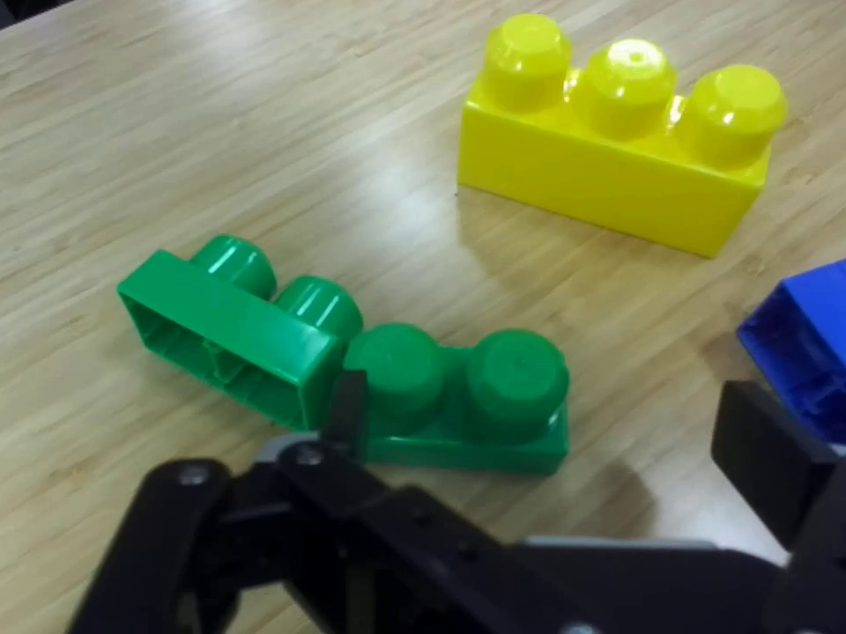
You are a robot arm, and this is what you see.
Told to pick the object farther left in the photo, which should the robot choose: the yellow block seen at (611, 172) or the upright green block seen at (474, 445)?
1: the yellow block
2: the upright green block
2
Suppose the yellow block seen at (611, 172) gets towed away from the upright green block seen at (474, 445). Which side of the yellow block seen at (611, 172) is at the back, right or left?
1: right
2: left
2
